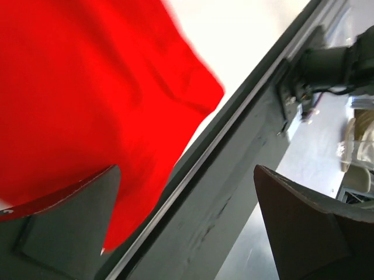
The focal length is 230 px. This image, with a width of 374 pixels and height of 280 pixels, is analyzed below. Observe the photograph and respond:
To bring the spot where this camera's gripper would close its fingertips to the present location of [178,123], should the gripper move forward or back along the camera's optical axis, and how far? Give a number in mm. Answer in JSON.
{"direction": "forward", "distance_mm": 49}

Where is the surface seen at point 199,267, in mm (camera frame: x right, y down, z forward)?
(20, 142, 265)

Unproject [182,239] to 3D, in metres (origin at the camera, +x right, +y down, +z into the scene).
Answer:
(0.000, 0.098, 0.240)

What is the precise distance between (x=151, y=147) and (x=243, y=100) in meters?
0.162

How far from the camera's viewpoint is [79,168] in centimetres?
14.9

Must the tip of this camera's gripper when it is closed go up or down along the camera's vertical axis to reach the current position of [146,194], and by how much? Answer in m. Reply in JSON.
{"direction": "down", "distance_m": 0.023}

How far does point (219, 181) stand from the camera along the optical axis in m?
0.272

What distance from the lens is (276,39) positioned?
31.8 centimetres

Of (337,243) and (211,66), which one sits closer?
(337,243)

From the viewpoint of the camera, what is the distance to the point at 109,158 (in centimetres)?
16.1

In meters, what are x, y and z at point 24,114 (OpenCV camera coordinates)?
(-0.084, -0.017, 0.124)

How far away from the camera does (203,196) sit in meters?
0.256

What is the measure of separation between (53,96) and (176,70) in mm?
95

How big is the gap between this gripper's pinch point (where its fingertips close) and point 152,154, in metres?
0.043

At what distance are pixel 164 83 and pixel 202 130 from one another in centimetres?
7.6

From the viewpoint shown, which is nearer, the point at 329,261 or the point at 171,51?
the point at 329,261

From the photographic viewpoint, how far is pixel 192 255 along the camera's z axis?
0.253 meters

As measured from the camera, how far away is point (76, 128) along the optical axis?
14.3cm

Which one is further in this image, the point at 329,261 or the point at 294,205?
the point at 294,205

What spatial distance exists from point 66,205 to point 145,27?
135 mm

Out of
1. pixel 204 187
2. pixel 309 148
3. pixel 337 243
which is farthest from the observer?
pixel 309 148

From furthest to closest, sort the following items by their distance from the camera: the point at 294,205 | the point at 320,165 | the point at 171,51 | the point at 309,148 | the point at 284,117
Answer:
the point at 320,165, the point at 309,148, the point at 284,117, the point at 171,51, the point at 294,205

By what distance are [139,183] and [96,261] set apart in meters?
0.072

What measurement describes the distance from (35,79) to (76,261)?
0.313 feet

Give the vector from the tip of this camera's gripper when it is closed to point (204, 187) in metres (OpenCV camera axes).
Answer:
(0.026, 0.030, 0.105)

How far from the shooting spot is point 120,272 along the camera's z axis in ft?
0.645

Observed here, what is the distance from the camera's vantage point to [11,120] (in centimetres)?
12.0
